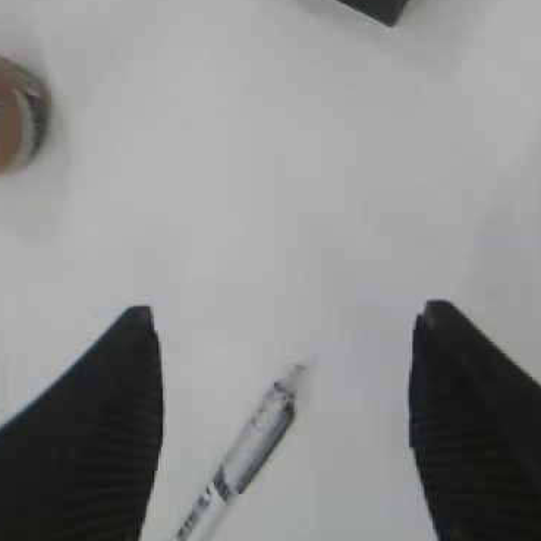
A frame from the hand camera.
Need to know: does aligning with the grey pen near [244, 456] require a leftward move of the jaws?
yes
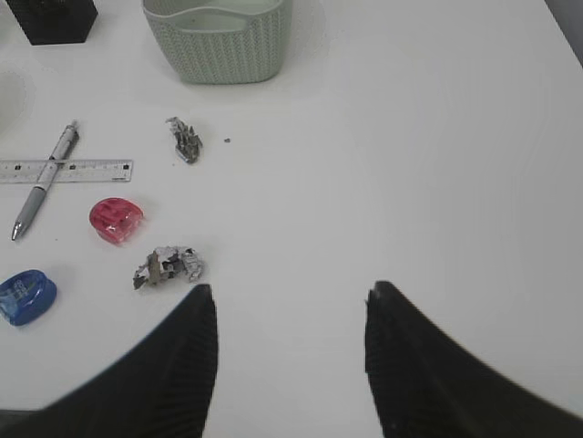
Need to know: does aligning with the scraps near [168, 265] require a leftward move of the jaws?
yes
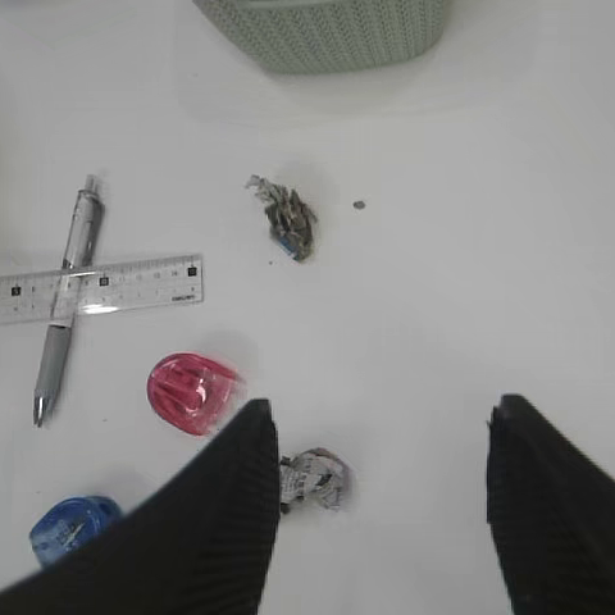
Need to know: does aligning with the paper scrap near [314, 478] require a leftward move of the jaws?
yes
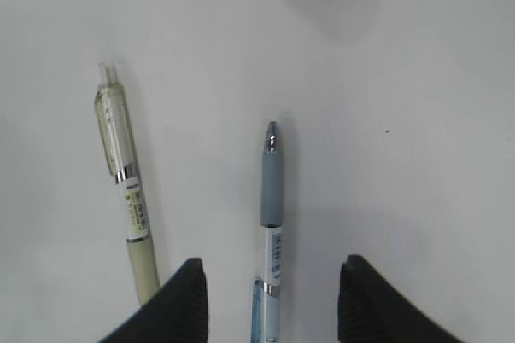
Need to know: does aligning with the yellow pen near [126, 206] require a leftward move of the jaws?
yes
